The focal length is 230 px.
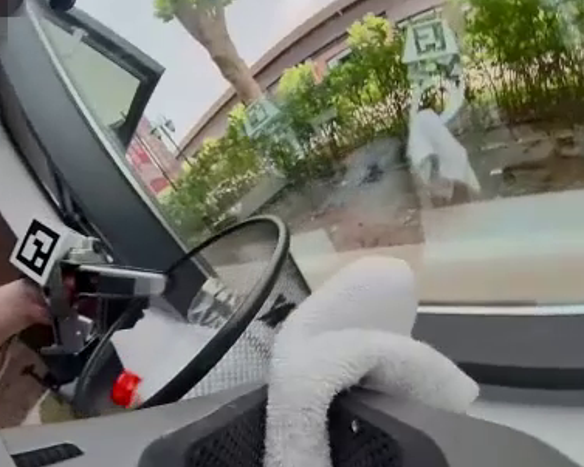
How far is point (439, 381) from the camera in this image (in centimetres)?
7.6

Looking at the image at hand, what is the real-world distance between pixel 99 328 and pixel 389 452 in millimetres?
317

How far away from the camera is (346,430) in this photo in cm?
7.2

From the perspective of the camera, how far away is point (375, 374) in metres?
0.081

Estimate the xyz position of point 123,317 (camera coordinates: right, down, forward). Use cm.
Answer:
(-20.9, 9.8, 23.7)

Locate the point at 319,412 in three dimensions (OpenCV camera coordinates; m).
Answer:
(0.012, 0.072, 0.077)

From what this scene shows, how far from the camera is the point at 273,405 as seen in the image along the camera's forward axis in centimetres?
8.0

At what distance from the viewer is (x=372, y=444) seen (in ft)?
0.189

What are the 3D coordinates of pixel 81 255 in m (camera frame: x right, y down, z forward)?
(-0.237, 0.017, 0.210)

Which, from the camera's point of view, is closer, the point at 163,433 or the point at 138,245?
the point at 163,433

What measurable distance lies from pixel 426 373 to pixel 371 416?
32 mm

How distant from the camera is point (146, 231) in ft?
1.529

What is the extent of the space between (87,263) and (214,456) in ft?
0.852

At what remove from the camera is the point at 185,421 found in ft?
0.187

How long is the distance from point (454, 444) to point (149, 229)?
0.565m

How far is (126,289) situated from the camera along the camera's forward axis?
0.722ft

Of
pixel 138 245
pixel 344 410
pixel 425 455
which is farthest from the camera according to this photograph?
pixel 138 245

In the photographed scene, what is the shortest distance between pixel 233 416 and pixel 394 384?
65mm

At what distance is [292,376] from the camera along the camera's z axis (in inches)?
3.21

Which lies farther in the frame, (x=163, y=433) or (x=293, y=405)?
(x=293, y=405)

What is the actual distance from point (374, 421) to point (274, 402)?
0.133 ft

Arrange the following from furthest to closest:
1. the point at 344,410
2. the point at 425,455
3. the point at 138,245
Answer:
1. the point at 138,245
2. the point at 344,410
3. the point at 425,455

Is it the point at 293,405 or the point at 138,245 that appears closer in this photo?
the point at 293,405
